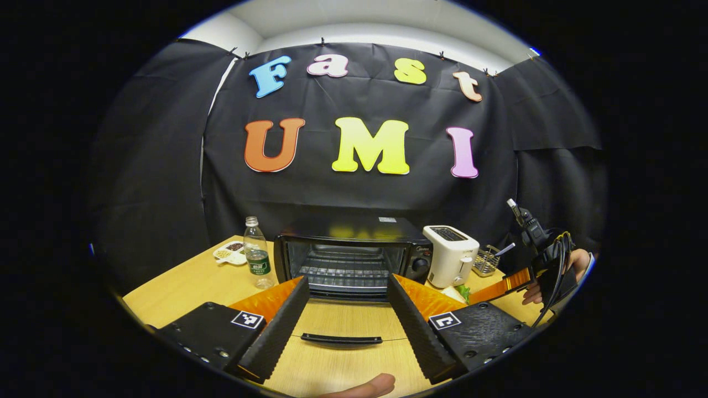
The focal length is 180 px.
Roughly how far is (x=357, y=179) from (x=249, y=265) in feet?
1.927

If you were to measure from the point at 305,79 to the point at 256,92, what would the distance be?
280 mm

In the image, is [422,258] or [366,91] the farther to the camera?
[366,91]

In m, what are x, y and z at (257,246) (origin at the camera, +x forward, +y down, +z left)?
(0.364, 0.118, 0.224)

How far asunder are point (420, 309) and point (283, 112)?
0.942 m

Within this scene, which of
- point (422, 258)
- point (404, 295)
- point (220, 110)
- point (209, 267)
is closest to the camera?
point (404, 295)

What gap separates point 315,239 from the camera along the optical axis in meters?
0.327

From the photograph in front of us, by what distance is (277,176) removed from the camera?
75.6 centimetres

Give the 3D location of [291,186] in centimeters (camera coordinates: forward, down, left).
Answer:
(76.7, -8.1, 27.5)

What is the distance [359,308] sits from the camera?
339 mm

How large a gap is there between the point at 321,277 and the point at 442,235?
0.362 metres

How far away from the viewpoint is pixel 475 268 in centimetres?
45.7

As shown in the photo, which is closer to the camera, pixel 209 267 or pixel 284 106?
pixel 209 267

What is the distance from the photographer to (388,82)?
733 mm

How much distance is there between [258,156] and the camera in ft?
2.404

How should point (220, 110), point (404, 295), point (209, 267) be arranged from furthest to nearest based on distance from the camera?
1. point (220, 110)
2. point (209, 267)
3. point (404, 295)

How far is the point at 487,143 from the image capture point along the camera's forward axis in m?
0.691

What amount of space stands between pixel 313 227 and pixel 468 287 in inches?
19.04

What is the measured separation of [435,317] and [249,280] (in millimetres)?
506

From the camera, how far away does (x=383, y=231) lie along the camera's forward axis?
39.7cm

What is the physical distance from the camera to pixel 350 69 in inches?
27.89

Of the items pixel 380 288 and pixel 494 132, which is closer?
pixel 380 288

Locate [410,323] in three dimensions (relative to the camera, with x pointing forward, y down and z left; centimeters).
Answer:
(7.8, 8.3, -3.5)
